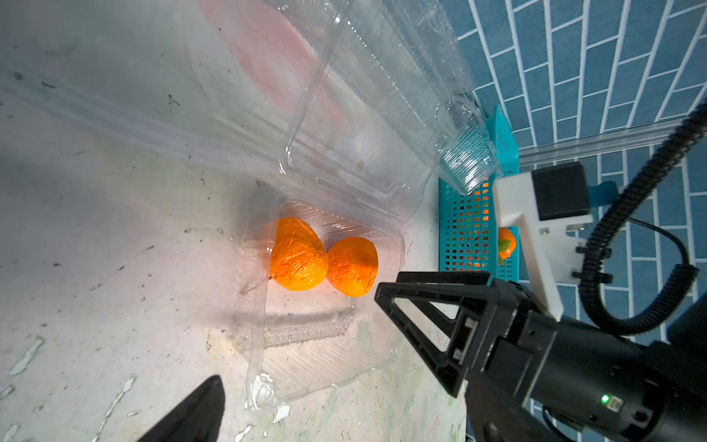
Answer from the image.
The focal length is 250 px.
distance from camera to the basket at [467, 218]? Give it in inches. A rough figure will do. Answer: Approx. 17 inches.
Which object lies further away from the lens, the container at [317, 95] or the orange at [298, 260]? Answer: The container.
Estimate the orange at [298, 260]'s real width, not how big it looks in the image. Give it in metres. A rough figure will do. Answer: Approx. 0.04 metres.
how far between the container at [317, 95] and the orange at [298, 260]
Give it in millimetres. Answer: Approx. 167 millimetres.
